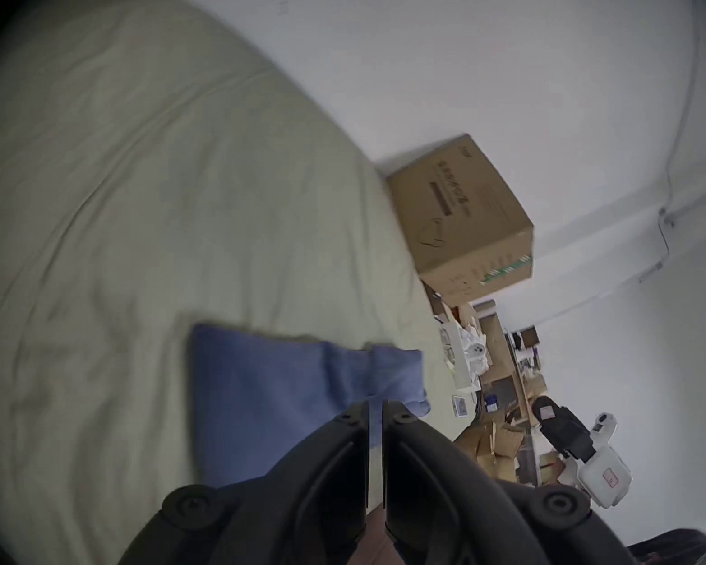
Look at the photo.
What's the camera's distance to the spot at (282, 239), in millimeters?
362
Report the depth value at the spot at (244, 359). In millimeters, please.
219
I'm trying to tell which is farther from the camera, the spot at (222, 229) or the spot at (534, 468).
spot at (534, 468)
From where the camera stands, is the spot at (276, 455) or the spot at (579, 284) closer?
spot at (276, 455)
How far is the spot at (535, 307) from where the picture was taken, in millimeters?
2612
